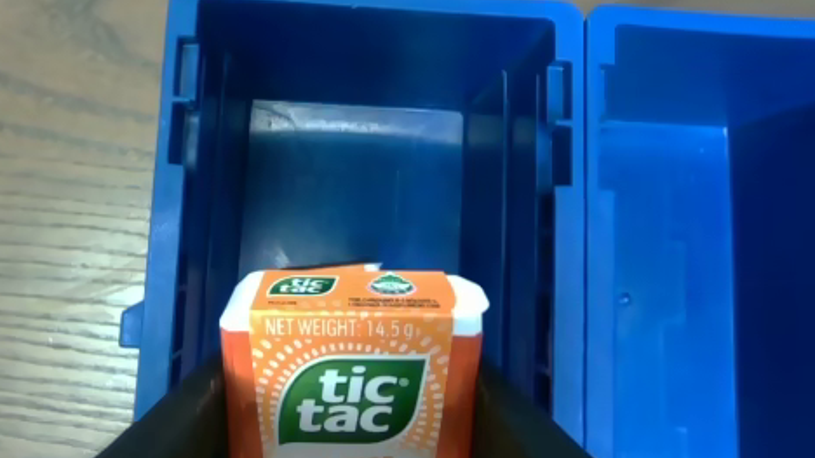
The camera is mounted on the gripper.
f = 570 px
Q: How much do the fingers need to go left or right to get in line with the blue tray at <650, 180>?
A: 4.2 inches right
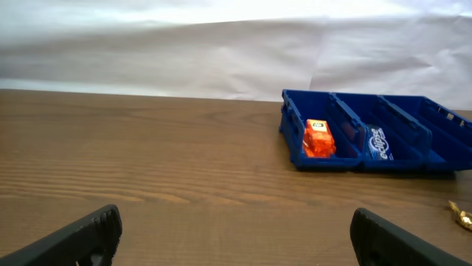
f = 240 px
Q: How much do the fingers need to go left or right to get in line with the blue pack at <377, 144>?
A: 9.1 inches right
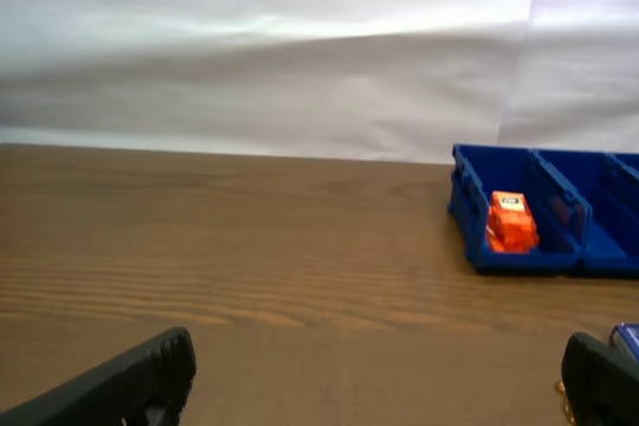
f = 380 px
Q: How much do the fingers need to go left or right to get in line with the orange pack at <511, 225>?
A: 5.0 inches right
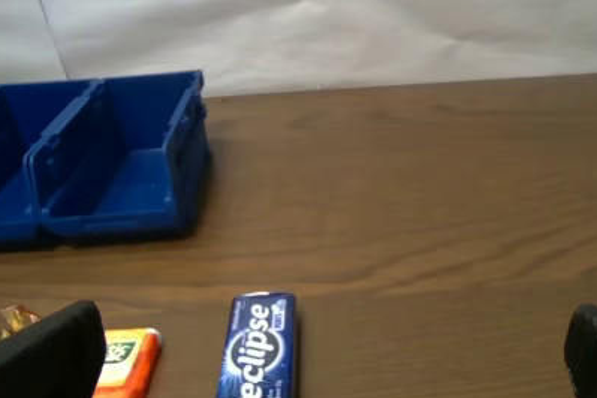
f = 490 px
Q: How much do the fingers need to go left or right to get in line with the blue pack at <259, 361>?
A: 1.7 inches left
